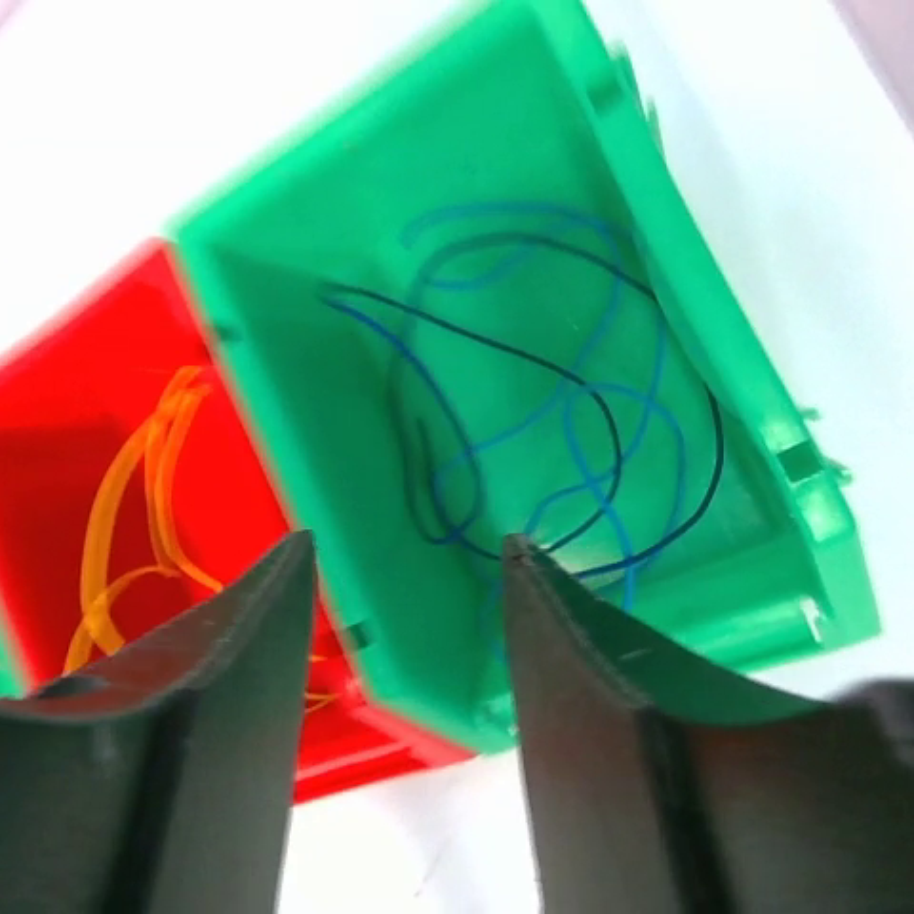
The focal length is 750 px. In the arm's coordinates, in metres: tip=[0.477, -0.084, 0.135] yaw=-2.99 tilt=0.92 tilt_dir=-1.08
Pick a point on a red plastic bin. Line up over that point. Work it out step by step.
Red plastic bin: at (29, 438)
Where the gripper would land: (542, 500)
Gap right in the image ≈ -0.176 m
Gap up in the image ≈ 0.022 m
Image right, in the arm's axes = (cos(yaw), sin(yaw)) = (cos(-2.99), sin(-2.99)) = (-0.989, -0.151)
Image up, in the arm's axes = (-sin(yaw), cos(yaw)) = (0.151, -0.989)
Move = gap right × image right + gap up × image up = -0.176 × (-0.989, -0.151) + 0.022 × (0.151, -0.989) = (0.177, 0.005) m
New position = tip + move = (0.477, -0.084) + (0.177, 0.005) = (0.654, -0.079) m
Distance to move = √(0.177² + 0.005²) = 0.177 m
Lined up before moving (within 0.02 m)? 0.177 ≥ 0.02, so no
